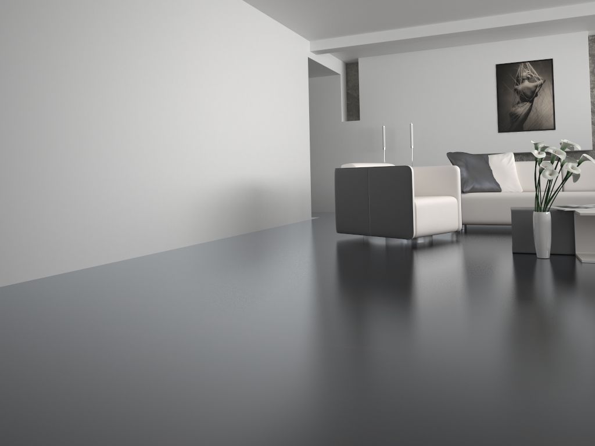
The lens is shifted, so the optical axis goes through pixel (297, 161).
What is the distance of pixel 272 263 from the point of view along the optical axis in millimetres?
3449

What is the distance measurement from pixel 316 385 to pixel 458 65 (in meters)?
7.01

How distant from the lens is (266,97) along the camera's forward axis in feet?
19.5

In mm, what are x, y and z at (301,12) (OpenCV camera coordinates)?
(51, -1737, 5955)

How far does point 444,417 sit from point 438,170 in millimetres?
3756

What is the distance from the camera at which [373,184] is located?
14.7ft

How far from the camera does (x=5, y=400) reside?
136 centimetres

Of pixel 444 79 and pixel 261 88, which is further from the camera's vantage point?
pixel 444 79

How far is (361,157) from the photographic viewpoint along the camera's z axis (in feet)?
27.1

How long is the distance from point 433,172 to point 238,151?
1.97 meters

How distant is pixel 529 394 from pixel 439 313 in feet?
2.59

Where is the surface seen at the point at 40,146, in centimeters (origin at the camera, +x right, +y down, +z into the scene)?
(-158, -10, 314)

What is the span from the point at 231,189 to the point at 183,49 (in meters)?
1.47

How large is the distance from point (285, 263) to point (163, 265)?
32.9 inches

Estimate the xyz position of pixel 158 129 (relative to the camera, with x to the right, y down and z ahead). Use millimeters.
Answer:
(-1128, -264, 4166)

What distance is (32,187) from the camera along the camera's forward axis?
3.08 metres

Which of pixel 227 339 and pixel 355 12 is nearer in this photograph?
pixel 227 339

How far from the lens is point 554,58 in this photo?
7.15 metres

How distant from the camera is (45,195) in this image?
3.16 meters

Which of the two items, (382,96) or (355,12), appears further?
(382,96)

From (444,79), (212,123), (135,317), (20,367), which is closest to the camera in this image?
(20,367)

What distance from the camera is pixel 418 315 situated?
2.10m

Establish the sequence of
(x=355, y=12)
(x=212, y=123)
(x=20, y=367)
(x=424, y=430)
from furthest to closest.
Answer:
(x=355, y=12) → (x=212, y=123) → (x=20, y=367) → (x=424, y=430)
